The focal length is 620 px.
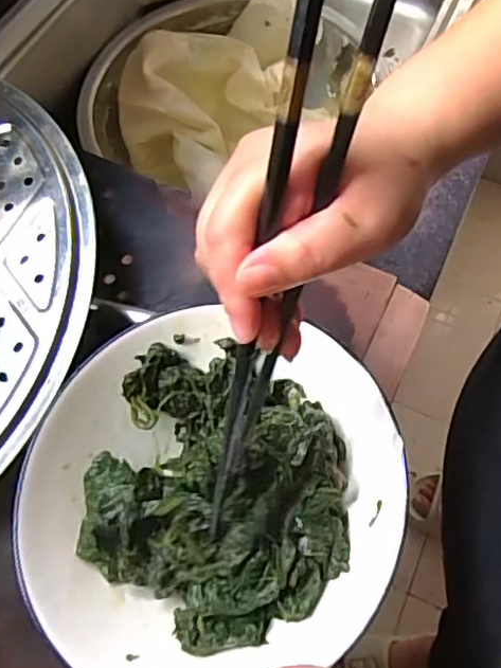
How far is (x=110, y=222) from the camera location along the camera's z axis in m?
0.48

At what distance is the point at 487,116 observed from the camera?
0.25 m

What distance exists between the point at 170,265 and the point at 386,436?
216mm

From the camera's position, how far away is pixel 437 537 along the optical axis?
3.723 feet

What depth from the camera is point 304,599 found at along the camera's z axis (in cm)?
32.4

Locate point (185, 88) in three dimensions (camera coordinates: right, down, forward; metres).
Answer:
(-0.072, -0.286, 0.688)

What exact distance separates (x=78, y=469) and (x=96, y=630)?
0.260 feet

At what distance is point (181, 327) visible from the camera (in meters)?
0.37

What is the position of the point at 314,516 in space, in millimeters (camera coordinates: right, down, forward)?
(35, 89, 334)

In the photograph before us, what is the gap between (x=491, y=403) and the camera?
1.152 feet

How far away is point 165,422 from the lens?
0.40m

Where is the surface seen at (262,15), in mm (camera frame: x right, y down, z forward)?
(16, -397, 718)

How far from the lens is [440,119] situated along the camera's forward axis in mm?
243

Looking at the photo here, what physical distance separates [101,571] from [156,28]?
0.61m

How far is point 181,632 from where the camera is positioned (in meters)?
0.33

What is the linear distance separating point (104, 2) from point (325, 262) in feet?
2.15
